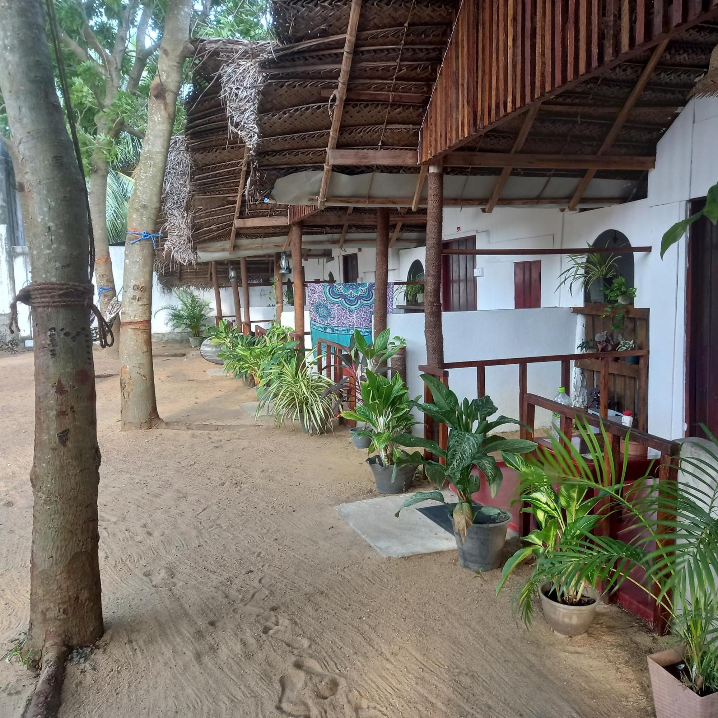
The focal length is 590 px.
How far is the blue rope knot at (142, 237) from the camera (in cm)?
637.3
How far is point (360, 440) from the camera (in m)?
5.449
